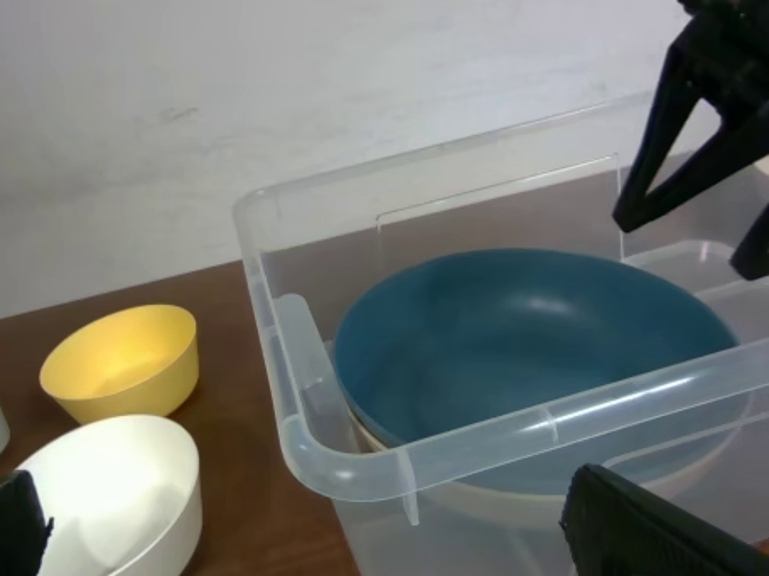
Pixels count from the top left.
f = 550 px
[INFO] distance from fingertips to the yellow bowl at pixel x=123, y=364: 38.4 cm.
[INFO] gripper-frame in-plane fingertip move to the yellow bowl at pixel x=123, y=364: Left 15.3 cm, down 16.9 cm.
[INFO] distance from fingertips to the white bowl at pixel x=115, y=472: 28.1 cm.
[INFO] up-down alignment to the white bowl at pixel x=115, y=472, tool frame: Down 17.1 cm.
